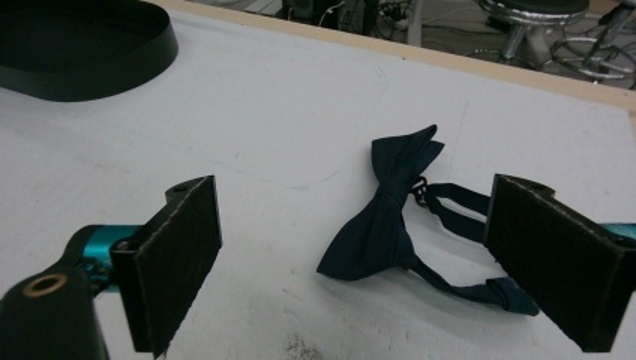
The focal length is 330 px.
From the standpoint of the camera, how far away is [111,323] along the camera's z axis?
0.164 meters

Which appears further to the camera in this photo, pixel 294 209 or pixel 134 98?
pixel 134 98

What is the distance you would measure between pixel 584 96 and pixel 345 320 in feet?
0.997

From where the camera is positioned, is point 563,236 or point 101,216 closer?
point 563,236

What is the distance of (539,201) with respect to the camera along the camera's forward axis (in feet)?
0.261

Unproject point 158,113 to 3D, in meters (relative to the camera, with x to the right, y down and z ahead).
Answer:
(-0.137, -0.057, 0.279)

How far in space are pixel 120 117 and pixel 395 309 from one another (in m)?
0.262

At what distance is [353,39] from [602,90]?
255 millimetres

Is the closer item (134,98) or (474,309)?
(474,309)

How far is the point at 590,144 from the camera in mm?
249

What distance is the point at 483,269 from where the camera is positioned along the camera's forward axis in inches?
7.17

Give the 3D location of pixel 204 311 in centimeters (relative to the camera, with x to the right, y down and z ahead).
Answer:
(-5.8, 6.8, 16.8)

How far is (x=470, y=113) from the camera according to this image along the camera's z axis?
276 millimetres

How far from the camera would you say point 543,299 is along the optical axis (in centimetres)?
7.8

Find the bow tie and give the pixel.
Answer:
[386,210]

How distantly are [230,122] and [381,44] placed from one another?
223 mm

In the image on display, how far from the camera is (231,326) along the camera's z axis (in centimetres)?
16.3

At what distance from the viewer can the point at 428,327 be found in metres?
0.162
